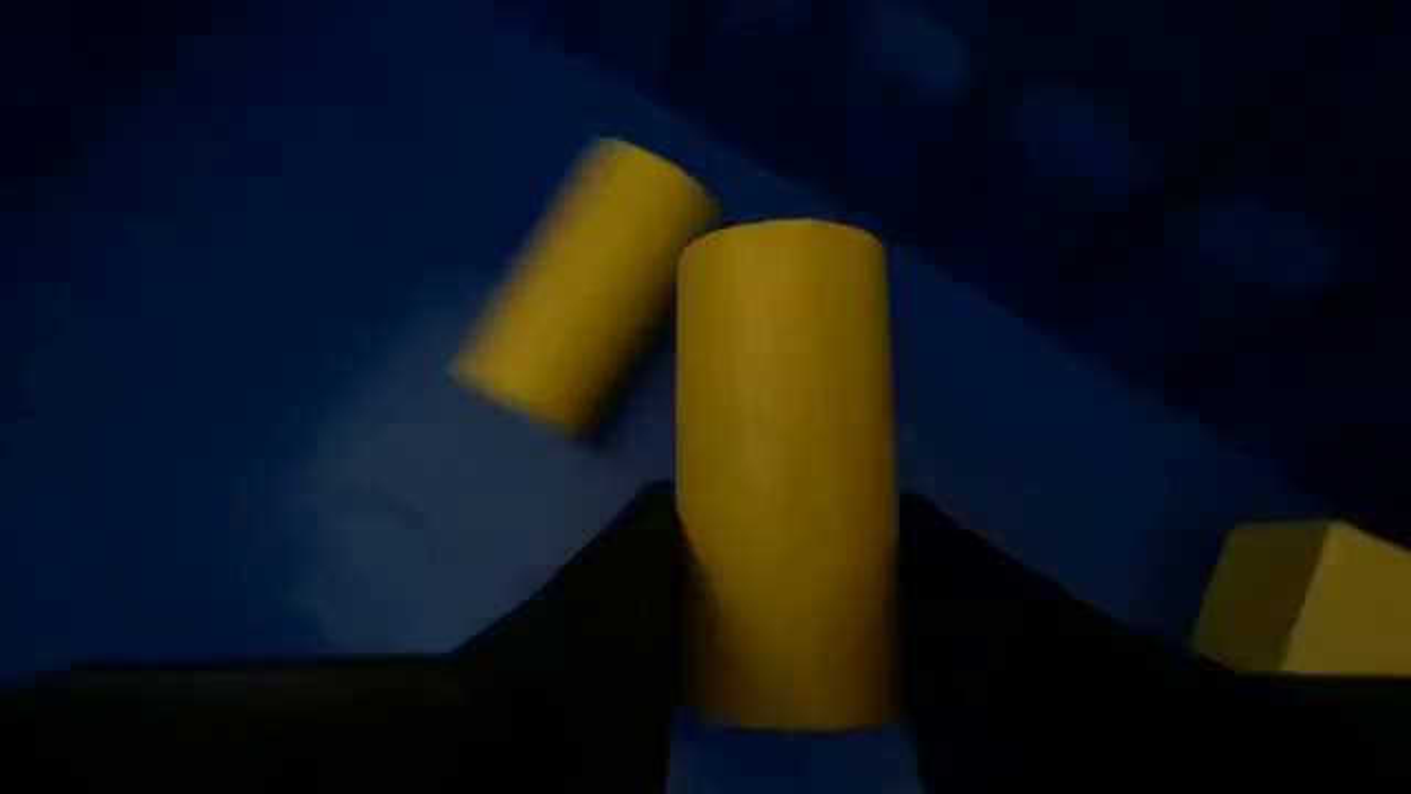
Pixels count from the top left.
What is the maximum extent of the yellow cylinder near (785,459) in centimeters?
6.4 centimeters, roughly.
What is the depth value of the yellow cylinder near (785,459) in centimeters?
Depth: 8.9 centimeters.
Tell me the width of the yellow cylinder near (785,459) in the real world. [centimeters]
2.9 centimeters, roughly.
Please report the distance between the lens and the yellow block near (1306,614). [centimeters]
Depth: 11.8 centimeters.
